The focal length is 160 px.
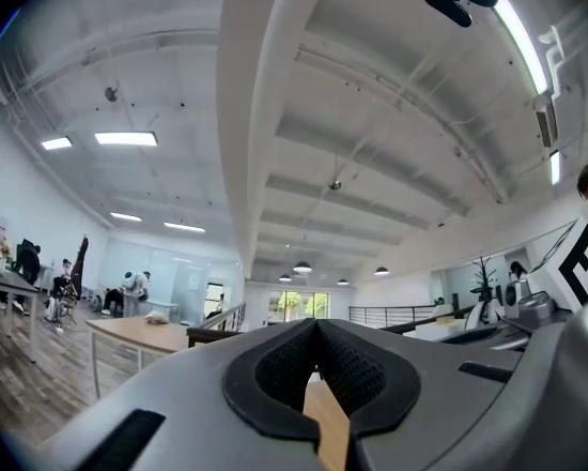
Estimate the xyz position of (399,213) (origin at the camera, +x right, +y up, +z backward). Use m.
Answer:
(3.187, 0.692, -4.303)

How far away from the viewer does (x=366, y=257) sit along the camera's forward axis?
674.1 centimetres

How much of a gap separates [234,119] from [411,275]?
6.775 meters

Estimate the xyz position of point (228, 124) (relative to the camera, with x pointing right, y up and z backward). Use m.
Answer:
(-0.424, 0.692, -0.883)

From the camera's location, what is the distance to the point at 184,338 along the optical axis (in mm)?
1202

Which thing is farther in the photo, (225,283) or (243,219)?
(225,283)

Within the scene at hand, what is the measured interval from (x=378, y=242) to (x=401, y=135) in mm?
4237

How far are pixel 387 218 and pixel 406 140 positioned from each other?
2.564 meters

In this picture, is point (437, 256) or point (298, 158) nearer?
point (298, 158)

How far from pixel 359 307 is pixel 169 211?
8423 millimetres

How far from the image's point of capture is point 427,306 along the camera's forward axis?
424.6 centimetres

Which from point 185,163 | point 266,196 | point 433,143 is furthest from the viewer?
point 266,196

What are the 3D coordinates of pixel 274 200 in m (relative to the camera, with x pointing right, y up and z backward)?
(-0.539, 0.939, -4.327)

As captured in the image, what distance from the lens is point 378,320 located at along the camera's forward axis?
5.539 metres

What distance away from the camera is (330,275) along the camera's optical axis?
678.9 centimetres

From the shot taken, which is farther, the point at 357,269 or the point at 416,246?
the point at 357,269

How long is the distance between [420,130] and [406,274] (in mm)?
5195

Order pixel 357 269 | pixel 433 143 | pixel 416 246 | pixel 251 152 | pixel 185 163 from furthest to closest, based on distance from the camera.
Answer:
pixel 357 269 > pixel 416 246 > pixel 185 163 > pixel 433 143 > pixel 251 152

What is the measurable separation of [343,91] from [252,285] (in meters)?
6.678

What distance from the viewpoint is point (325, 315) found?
616.5 centimetres

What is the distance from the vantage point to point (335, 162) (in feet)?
9.729

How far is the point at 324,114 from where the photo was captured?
2.031 meters

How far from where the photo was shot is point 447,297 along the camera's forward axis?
4.593 metres
